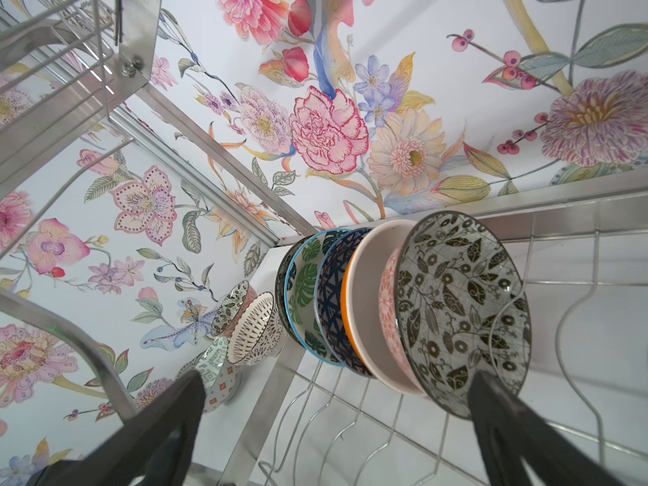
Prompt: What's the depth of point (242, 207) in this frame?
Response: 769 mm.

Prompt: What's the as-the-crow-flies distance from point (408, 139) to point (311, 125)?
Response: 149 mm.

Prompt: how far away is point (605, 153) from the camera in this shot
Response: 245 mm.

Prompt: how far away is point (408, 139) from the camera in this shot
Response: 344 mm.

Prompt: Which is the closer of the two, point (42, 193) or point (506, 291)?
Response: Point (506, 291).

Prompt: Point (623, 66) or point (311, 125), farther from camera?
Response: Point (311, 125).

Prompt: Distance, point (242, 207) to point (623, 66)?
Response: 737 mm.

